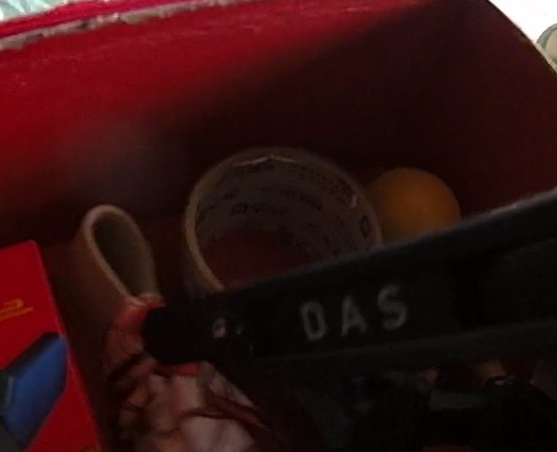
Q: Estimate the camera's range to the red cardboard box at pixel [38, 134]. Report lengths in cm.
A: 18.6 centimeters
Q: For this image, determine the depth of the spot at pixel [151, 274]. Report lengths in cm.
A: 21.4 centimeters
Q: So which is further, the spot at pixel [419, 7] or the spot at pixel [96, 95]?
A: the spot at pixel [419, 7]
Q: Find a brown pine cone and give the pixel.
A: no brown pine cone in this image
